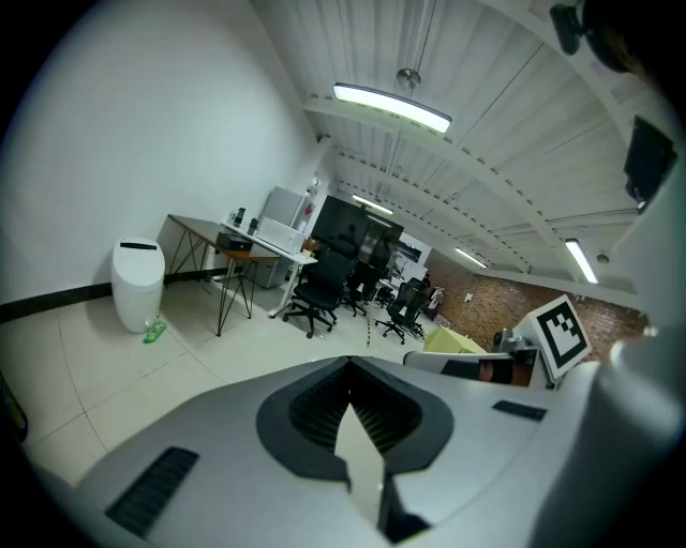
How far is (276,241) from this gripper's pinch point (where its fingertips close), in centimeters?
177.7

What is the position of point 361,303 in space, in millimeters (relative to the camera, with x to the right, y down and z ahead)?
(345, 617, 3637)

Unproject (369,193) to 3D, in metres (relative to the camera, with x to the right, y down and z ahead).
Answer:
(0.657, -2.414, 4.387)

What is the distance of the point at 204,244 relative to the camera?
1.420 m

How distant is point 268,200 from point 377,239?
175.1 centimetres

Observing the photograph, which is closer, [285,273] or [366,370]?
[366,370]

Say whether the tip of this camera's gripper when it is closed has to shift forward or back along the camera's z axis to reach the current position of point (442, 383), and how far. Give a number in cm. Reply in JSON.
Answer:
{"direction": "back", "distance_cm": 4.6}

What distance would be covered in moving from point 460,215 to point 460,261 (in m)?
2.134

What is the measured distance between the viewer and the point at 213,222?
1493 millimetres

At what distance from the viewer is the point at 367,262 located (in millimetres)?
2278

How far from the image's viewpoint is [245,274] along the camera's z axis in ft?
7.411

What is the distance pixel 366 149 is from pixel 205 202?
269.3 cm

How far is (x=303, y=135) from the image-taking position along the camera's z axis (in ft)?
6.796

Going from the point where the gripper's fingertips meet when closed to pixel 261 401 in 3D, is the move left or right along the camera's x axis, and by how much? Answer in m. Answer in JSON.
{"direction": "left", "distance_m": 0.045}

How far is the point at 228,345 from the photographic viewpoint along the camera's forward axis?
3.556 ft

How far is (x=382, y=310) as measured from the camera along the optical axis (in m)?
4.077

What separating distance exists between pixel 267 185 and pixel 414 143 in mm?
2197

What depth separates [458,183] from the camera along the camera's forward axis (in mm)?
2166

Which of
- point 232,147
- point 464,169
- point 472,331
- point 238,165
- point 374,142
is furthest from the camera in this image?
point 472,331

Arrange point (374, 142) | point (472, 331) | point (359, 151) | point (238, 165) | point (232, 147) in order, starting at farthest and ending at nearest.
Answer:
1. point (472, 331)
2. point (359, 151)
3. point (374, 142)
4. point (238, 165)
5. point (232, 147)

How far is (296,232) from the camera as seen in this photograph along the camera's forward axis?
1627 mm

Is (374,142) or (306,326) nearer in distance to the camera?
(306,326)

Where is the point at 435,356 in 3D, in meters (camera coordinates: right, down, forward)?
(0.088, 0.080, 0.140)

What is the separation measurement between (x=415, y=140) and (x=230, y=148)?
82.87 inches

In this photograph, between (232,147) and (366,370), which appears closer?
(366,370)

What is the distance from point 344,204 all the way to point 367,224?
427 mm

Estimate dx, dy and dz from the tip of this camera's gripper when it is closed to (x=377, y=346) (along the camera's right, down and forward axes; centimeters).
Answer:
(45.4, 98.4, 216.3)
